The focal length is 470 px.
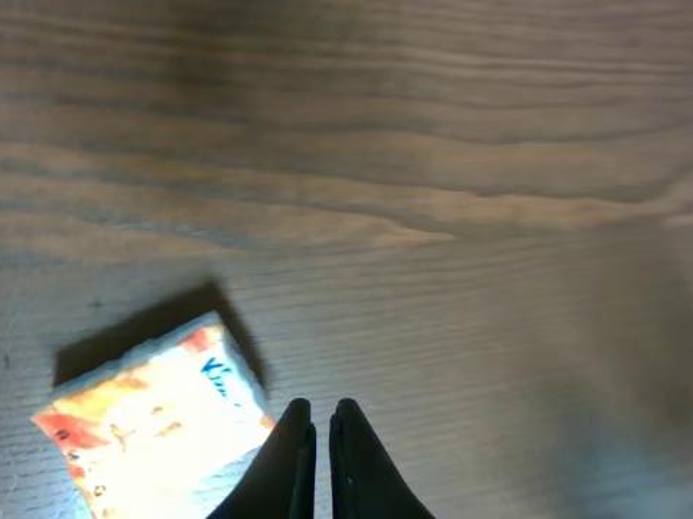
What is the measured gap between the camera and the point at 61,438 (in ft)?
0.499

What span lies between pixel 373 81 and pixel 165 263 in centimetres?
11.9

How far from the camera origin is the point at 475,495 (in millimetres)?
250

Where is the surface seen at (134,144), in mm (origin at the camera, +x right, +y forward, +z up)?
(-82, 176, 44)

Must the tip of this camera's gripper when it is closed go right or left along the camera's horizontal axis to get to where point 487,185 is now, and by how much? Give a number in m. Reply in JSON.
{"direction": "right", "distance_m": 0.075}

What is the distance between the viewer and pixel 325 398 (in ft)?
0.706

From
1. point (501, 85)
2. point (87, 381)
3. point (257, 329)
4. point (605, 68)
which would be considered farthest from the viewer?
point (605, 68)

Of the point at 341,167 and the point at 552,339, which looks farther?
the point at 552,339

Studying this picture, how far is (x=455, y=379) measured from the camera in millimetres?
239

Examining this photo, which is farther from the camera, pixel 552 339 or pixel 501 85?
pixel 552 339

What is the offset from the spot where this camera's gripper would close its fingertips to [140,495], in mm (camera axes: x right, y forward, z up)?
(-67, 68, -51)

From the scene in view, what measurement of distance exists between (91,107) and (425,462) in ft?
0.720

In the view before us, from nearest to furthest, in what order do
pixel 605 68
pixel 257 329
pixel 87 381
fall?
1. pixel 87 381
2. pixel 257 329
3. pixel 605 68

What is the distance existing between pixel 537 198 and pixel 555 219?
16mm

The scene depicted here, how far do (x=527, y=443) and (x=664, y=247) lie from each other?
0.453 feet

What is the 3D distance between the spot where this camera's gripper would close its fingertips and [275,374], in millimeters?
115

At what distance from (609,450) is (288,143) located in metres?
0.255

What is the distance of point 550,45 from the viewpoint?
0.782 ft

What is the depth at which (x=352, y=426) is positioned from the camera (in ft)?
0.263

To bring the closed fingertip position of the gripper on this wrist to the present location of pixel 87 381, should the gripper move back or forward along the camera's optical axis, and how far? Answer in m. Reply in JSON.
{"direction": "forward", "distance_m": 0.062}

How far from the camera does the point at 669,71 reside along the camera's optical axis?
26.7cm

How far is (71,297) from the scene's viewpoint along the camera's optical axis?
174 millimetres

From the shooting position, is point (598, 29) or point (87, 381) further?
point (598, 29)

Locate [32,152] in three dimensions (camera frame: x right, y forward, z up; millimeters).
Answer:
(-115, 164, 40)

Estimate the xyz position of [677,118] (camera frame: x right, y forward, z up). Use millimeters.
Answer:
(185, 273, 79)

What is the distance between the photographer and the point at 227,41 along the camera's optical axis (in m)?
0.185

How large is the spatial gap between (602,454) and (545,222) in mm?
144
